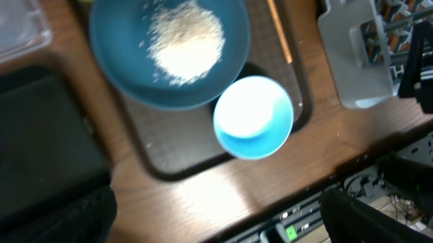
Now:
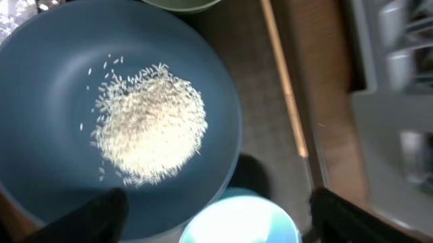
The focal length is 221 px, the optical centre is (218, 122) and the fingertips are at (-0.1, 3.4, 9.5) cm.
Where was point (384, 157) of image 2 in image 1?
[343, 55]
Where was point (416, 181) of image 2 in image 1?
[361, 63]
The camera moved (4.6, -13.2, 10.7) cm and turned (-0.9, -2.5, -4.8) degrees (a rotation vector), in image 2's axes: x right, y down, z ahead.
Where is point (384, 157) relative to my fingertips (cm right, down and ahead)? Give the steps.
Match in image 1: (343, 55)
Lens distortion: small
Corrected for the turn = (343, 55) rotated by (0.9, 2.5, 4.8) degrees = (362, 61)
Disparity in y = 61 - 157 = -96 px
Pixels from centre = 61 - 122 = -61 px
Depth = (focal length * move down - pixels from centre * move ahead) / disparity = (221 * (-13.2) - (-61) * 10.7) / (-96) = (-2917.2 - (-652.7)) / (-96) = -2264.5 / (-96) = 23.6 cm
Right of the camera: about 18.0 cm
Down from the camera: about 3.9 cm
Offset = (right, down, depth) - fingertips = (18.0, 3.9, 23.6) - (-0.1, 3.4, 9.5) = (18.1, 0.5, 14.1) cm
Would closing now pinch that exact spot? no
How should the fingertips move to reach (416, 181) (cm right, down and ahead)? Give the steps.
Match in image 1: (361, 63)
Lens distortion: small
Corrected for the turn = (361, 63) rotated by (0.9, 2.5, 4.8) degrees = (380, 70)
Disparity in y = 70 - 181 = -111 px
Pixels from centre = 70 - 122 = -52 px
Depth = (focal length * move down - pixels from centre * move ahead) / disparity = (221 * (-13.2) - (-52) * 10.7) / (-111) = (-2917.2 - (-556.4)) / (-111) = -2360.8 / (-111) = 21.3 cm
Right of the camera: about 19.4 cm
Down from the camera: about 5.9 cm
Offset = (right, down, depth) - fingertips = (19.4, 5.9, 21.3) - (-0.1, 3.4, 9.5) = (19.5, 2.5, 11.8) cm
Would closing now pinch that exact spot? no
